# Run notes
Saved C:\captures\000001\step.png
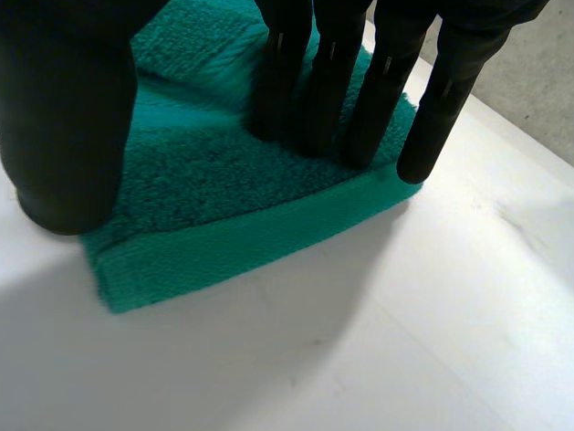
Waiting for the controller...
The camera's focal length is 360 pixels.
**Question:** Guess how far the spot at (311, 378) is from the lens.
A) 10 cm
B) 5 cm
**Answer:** A

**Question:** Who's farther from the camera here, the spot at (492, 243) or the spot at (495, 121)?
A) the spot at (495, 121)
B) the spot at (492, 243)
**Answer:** A

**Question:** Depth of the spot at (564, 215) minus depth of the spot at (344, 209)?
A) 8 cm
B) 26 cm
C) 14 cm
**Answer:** C

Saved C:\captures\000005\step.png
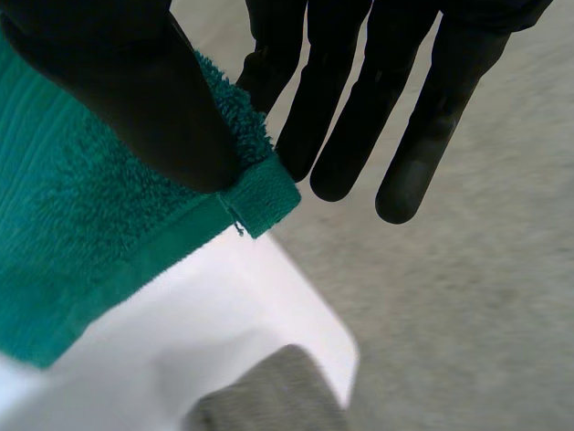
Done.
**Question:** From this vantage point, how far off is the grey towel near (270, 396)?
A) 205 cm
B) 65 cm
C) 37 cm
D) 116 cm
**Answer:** C

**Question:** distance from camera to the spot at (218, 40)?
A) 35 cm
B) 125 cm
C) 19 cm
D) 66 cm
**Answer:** D

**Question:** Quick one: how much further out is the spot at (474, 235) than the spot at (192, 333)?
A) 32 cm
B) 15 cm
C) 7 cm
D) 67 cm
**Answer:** B

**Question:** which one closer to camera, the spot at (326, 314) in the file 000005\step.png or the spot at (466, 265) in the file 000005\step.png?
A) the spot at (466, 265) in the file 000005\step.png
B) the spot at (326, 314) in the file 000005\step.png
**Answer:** A

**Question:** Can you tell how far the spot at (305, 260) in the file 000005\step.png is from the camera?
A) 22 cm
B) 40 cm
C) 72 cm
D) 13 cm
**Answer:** C

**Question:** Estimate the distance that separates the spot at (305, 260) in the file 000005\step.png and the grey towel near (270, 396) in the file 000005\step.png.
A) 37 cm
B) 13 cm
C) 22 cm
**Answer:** A

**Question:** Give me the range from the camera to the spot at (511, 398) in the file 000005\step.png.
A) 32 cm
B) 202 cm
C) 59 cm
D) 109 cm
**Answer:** C

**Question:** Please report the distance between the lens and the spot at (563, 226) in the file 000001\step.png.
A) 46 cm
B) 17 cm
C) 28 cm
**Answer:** C

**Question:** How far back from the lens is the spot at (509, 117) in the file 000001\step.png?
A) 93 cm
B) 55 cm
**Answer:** B

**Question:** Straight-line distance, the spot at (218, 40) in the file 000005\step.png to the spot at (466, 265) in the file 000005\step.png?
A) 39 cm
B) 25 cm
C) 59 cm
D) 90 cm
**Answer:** C

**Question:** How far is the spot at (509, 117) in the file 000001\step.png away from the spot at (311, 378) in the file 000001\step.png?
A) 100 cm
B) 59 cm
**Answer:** B

